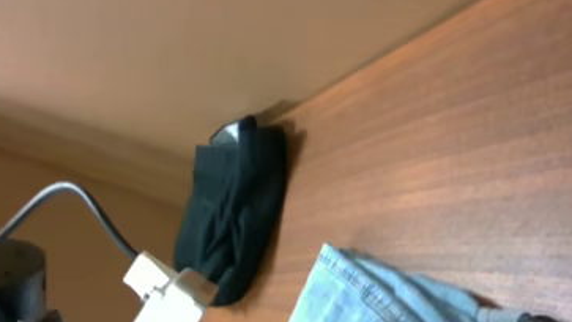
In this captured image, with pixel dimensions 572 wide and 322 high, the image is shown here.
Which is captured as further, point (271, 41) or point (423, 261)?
point (271, 41)

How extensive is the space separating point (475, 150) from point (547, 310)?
0.427 ft

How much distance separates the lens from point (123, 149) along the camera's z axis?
103.7 cm

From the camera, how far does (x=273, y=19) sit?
0.521m

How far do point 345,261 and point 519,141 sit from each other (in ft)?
0.591

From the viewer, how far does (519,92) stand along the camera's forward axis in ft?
1.157

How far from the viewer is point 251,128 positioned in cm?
70.3

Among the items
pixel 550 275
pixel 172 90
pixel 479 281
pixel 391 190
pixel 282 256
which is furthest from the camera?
pixel 172 90

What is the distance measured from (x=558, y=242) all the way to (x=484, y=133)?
0.107 m

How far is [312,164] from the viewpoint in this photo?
0.623 metres

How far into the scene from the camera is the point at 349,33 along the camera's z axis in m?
0.520

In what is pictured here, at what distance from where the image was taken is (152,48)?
0.622 m

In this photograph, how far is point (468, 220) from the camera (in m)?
0.358

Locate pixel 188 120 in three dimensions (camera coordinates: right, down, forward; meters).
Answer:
(-0.159, -0.066, 0.842)

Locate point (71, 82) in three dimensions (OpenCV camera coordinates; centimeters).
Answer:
(-31.8, -11.6, 76.5)

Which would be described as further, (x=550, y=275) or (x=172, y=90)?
(x=172, y=90)

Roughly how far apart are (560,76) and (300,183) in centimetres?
36.4

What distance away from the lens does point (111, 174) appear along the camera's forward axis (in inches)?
43.91

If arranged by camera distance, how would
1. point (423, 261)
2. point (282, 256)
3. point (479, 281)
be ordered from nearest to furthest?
1. point (479, 281)
2. point (423, 261)
3. point (282, 256)

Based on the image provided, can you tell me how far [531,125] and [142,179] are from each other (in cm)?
92.3

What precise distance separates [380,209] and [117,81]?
1.478ft

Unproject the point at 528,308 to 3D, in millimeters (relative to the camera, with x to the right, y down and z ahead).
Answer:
(141, 85, 293)

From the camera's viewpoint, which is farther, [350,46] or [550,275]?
[350,46]
